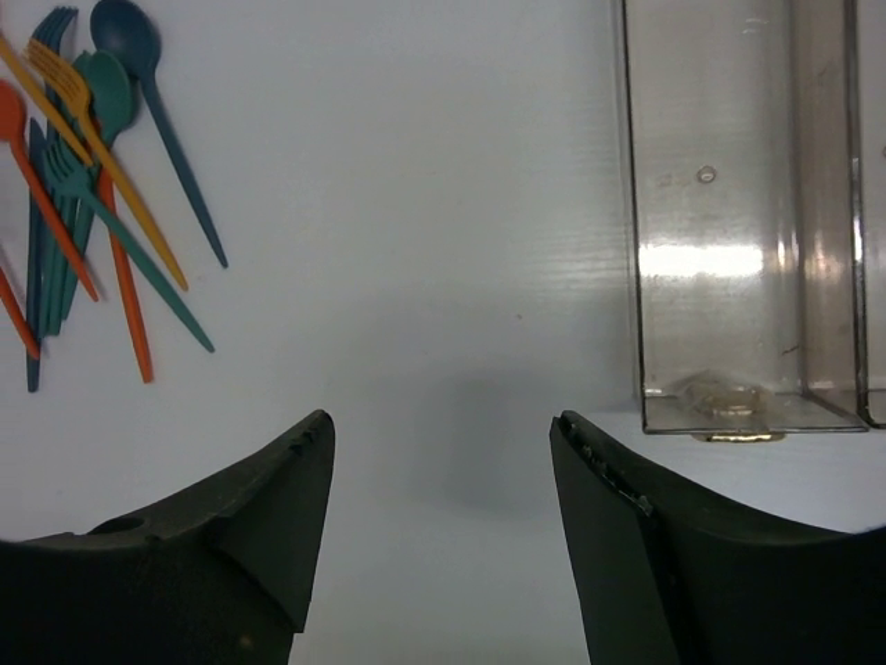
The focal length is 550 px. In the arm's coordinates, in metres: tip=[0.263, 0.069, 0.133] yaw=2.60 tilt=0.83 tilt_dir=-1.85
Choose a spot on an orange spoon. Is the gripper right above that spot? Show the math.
Orange spoon: at (7, 297)
Spot straight below the gripper: (521, 367)
Offset right in the picture ≈ -0.358 m
Offset up in the picture ≈ 0.044 m
Picture right, in the arm's axes = (cos(yaw), sin(yaw)) = (cos(2.60), sin(2.60)) = (-0.857, 0.516)
Picture up, in the arm's axes = (-sin(yaw), cos(yaw)) = (-0.516, -0.857)
Move = offset right × picture right + offset up × picture up = -0.358 × (-0.857, 0.516) + 0.044 × (-0.516, -0.857) = (0.284, -0.222) m
New position = tip + move = (0.263, 0.069) + (0.284, -0.222) = (0.547, -0.153) m
Distance to move = √(0.284² + (-0.222)²) = 0.360 m
Lined up (within 0.02 m)? 0.360 ≥ 0.02, so no
